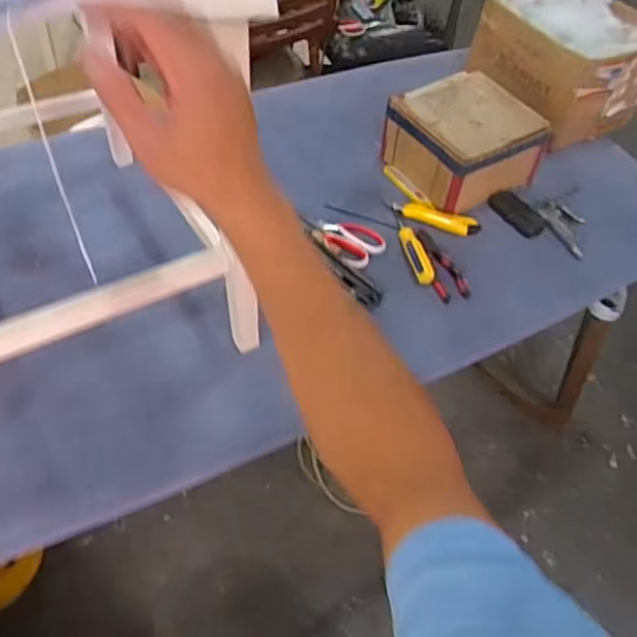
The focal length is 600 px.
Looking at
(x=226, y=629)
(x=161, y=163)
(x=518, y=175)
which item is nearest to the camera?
(x=161, y=163)

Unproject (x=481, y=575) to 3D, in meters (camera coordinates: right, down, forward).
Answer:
(0.075, 0.119, 0.277)

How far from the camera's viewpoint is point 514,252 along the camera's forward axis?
110.9 centimetres

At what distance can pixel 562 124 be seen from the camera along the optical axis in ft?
3.977

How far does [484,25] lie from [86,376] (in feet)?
3.589

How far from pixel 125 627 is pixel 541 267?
1135 mm

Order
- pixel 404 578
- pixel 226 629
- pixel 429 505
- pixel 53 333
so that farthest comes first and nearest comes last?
pixel 226 629 > pixel 53 333 > pixel 429 505 > pixel 404 578

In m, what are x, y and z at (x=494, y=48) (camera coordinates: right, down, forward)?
(0.376, -0.577, 1.281)

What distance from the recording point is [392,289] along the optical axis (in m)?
1.020

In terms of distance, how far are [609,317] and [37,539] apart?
3.608 ft

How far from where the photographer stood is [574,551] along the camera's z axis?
1.494 meters

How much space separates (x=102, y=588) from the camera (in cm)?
134.4

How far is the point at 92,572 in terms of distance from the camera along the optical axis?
1.363 m

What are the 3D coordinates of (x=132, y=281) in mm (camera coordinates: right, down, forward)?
(-219, -43, 708)

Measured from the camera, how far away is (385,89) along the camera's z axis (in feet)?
4.074

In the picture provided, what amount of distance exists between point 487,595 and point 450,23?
7.815 ft

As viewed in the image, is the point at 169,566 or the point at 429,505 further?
the point at 169,566

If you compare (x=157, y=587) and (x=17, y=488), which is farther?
(x=157, y=587)

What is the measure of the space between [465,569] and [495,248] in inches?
35.95

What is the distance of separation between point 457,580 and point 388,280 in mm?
770

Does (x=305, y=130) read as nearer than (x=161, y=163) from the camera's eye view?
No

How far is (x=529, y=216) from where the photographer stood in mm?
1136

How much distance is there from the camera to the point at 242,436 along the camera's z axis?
0.814 meters
